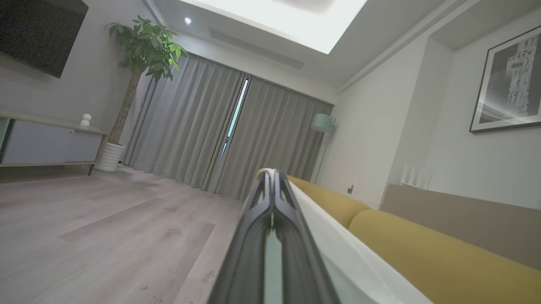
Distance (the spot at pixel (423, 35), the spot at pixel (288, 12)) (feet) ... 4
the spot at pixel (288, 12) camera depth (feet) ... 7
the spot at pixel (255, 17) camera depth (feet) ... 8
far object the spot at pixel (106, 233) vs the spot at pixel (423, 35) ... spot at pixel (423, 35)
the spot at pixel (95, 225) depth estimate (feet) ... 4
